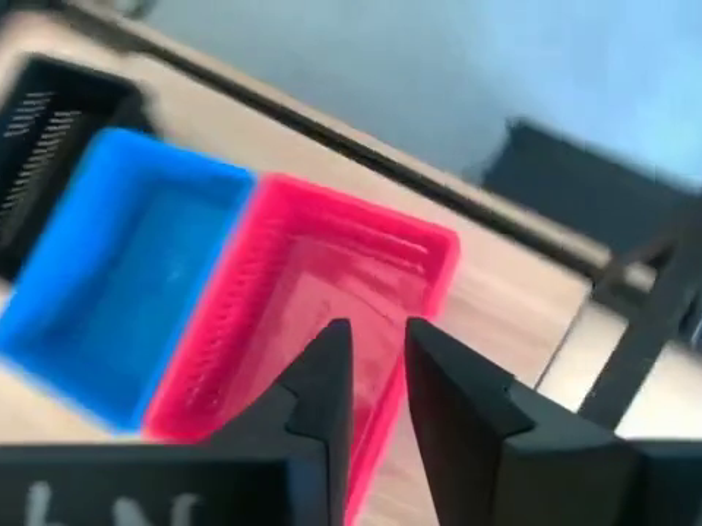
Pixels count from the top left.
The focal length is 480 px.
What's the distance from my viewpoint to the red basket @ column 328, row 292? 28.3 cm
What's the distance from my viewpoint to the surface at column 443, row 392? 7.4 cm
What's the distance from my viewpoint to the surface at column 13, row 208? 33.4 cm
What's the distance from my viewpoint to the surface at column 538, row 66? 106.2 cm
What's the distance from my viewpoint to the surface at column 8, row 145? 31.7 cm
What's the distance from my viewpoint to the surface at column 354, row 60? 115.7 cm
